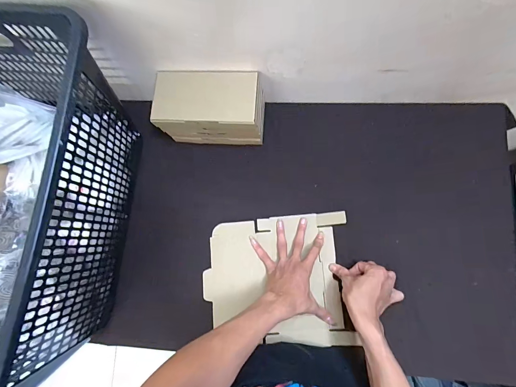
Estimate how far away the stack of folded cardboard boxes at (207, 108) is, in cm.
60.8
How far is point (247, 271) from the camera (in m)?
0.589
